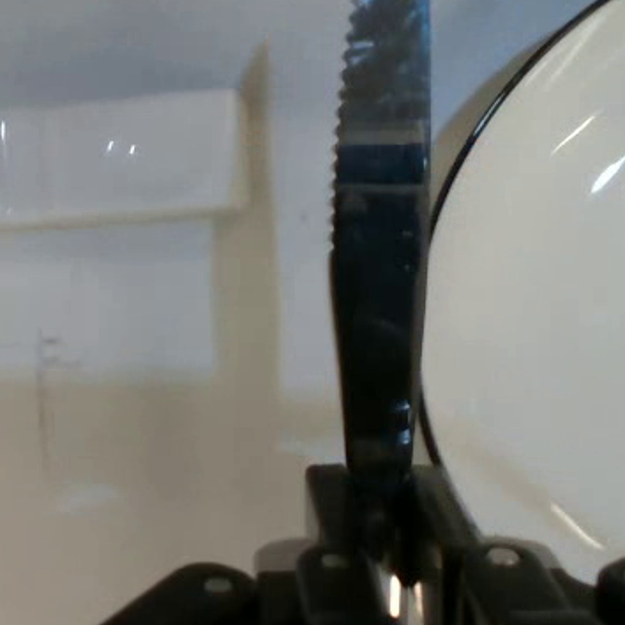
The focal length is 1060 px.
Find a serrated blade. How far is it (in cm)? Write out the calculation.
Location: (382, 179)
Edge pixels: (333, 195), (427, 199)
Span in pixels = √((427 - 333)² + (199 - 195)²) = 94 px
Actual span ≈ 1.3 cm
Depth = focal length × actual span / span in pixels = 1060 × 1.3 / 94 = 14.7 cm
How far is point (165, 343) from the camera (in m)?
0.298
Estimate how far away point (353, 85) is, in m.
0.153
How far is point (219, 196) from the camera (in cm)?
28.0
